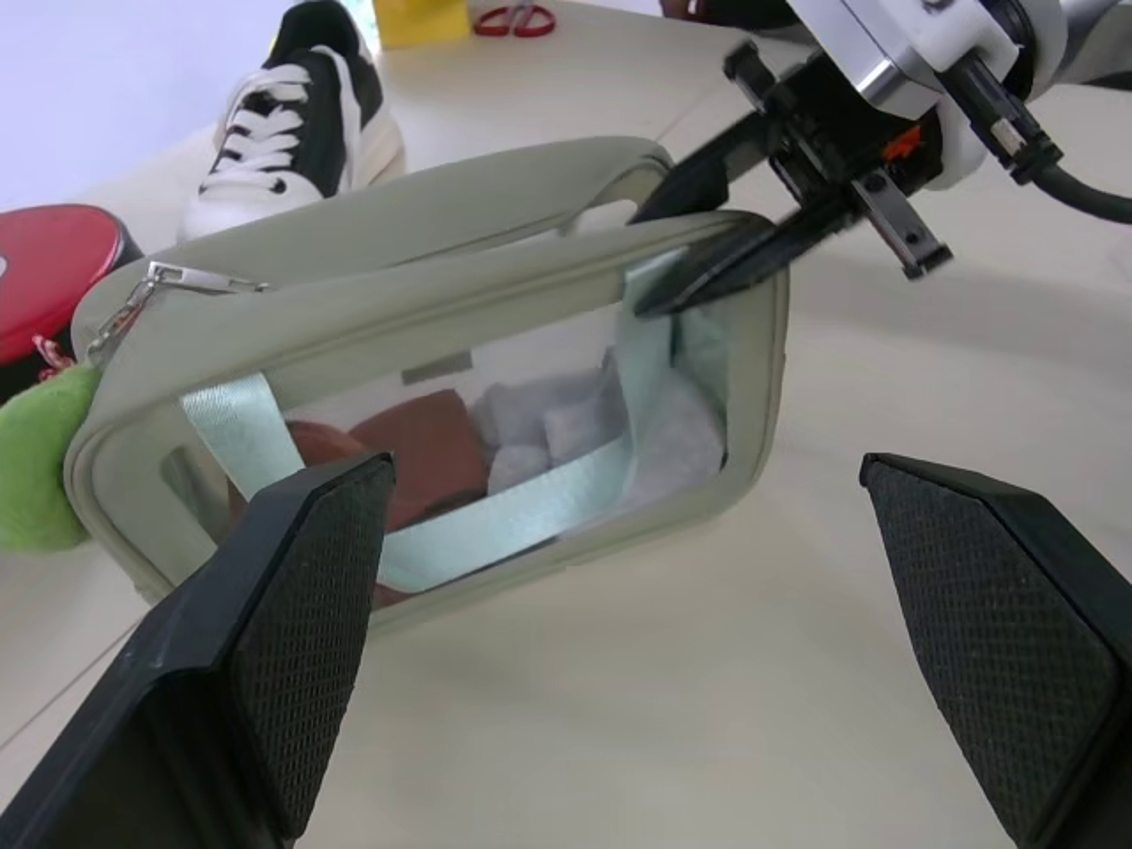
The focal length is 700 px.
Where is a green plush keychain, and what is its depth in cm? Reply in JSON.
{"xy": [39, 464], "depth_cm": 21.3}
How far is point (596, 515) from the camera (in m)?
0.29
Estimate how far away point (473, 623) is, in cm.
29.1
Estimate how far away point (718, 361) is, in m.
0.27
